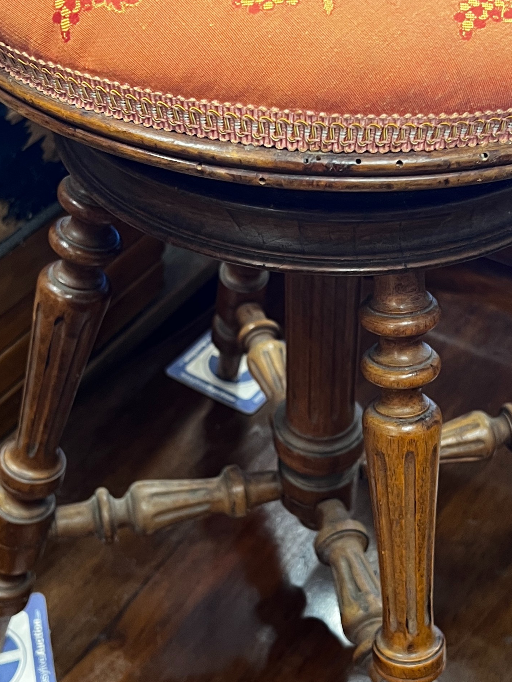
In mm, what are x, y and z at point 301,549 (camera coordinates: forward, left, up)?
(1043, -46, -209)

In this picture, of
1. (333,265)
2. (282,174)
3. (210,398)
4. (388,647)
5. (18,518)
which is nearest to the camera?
(282,174)

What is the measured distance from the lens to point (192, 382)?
3.97ft

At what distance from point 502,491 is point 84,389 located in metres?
0.50

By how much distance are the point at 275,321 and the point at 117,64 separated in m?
0.82

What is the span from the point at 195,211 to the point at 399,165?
0.15 m

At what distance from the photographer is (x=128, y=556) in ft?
3.41

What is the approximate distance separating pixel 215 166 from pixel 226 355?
0.69 meters

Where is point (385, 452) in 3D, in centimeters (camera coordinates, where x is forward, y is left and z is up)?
(63, -8, -7)

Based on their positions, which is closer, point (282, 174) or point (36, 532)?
point (282, 174)

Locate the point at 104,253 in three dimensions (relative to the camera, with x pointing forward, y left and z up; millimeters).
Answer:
(740, 105, 61)

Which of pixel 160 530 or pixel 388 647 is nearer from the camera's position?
pixel 388 647

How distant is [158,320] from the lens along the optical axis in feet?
4.42

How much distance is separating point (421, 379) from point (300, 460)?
309mm

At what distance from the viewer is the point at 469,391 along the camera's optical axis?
1.19 meters

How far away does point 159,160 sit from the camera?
494 millimetres

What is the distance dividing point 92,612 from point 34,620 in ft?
0.17

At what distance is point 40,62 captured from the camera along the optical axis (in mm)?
507

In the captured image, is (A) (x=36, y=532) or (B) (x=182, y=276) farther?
(B) (x=182, y=276)

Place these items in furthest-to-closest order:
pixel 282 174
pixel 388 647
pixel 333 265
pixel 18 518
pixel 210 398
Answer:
1. pixel 210 398
2. pixel 18 518
3. pixel 388 647
4. pixel 333 265
5. pixel 282 174

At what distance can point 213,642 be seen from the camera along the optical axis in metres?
0.97

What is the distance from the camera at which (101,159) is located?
65 centimetres

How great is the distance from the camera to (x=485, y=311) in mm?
1297
